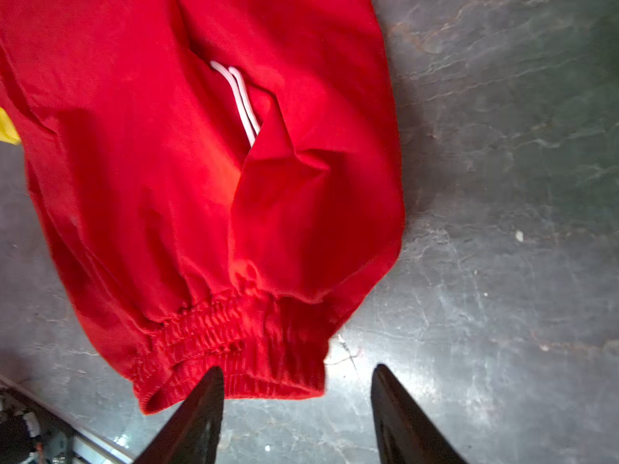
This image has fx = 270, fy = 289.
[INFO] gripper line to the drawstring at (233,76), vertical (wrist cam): up: 10 centimeters
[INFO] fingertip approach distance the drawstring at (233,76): 19 centimeters
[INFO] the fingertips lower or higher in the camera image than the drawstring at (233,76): lower
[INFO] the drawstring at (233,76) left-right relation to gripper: left
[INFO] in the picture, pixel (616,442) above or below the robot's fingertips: below
